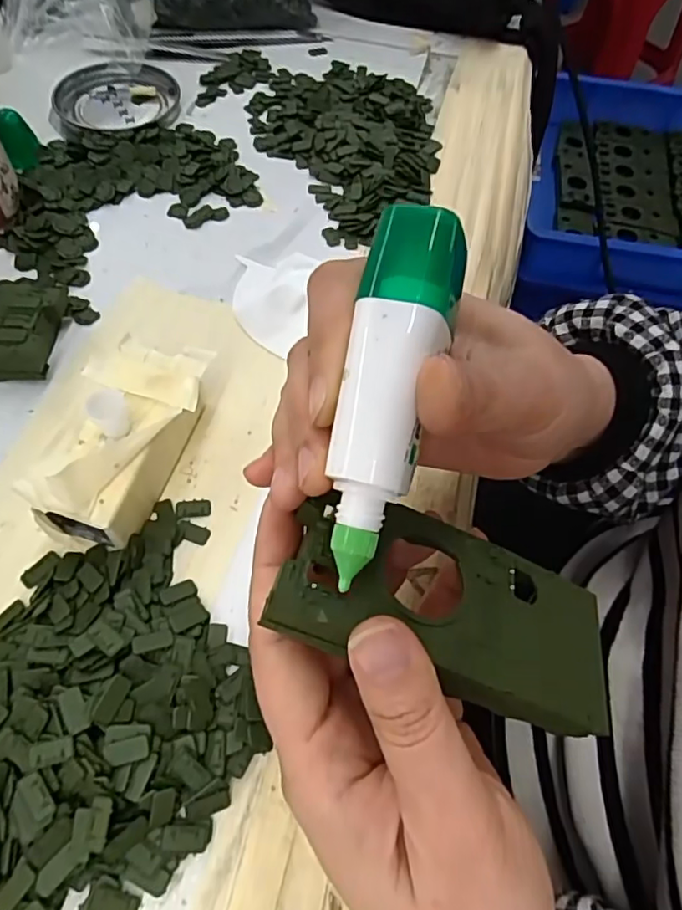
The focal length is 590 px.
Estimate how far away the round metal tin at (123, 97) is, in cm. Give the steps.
Endpoints: (50, 106), (180, 91)
Physical span ≈ 8.7 cm
Span in the image = √((180 − 50)² + (106 − 91)²) = 131 px
Distance from the camera = focal length × physical span ÷ span in the image = 590 × 8.7 ÷ 131 = 39.2 cm
